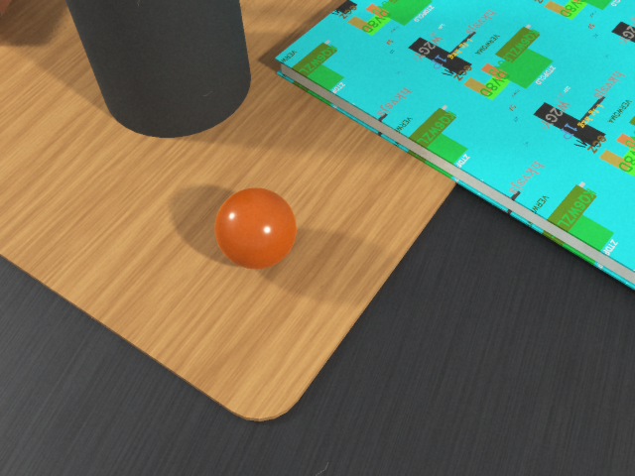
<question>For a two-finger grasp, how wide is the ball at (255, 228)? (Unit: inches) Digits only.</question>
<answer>1.2</answer>
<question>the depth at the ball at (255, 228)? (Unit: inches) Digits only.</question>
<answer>10.5</answer>
